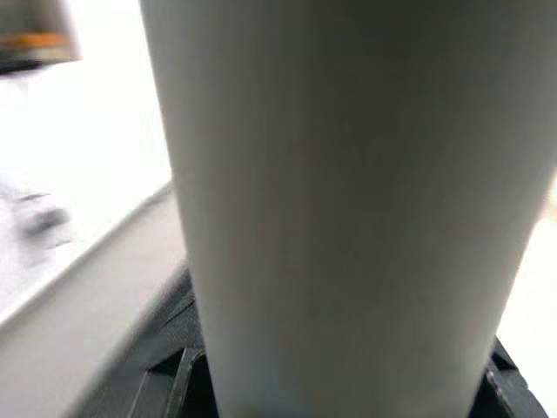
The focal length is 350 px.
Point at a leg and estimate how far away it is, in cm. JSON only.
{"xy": [348, 199], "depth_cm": 4.1}
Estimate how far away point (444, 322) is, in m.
0.051
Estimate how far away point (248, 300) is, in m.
0.052
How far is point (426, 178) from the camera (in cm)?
4.0
